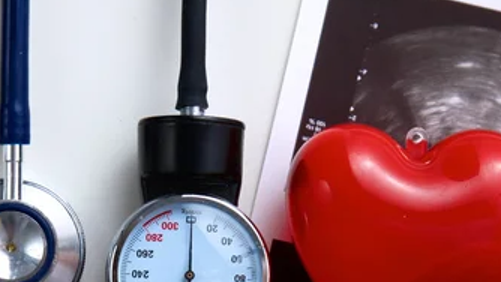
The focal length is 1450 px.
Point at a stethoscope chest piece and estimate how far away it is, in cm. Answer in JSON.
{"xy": [12, 252], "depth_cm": 47.7}
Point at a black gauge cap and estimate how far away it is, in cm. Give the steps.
Position in the image: (191, 156)
Edges: (138, 152), (242, 159)
Size in pixels = sqrt((242 - 138)^2 + (159 - 152)^2) = 104 px
Actual size ≈ 3.3 cm
Distance from the camera = focal length * actual size / size in pixels = 1450 * 3.3 / 104 = 46.0 cm
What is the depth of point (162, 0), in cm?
48.5
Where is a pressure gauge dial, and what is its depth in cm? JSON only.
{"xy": [188, 275], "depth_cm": 46.1}
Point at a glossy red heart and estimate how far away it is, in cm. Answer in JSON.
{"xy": [413, 233], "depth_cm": 45.4}
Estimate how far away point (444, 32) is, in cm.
48.6
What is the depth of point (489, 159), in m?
0.45
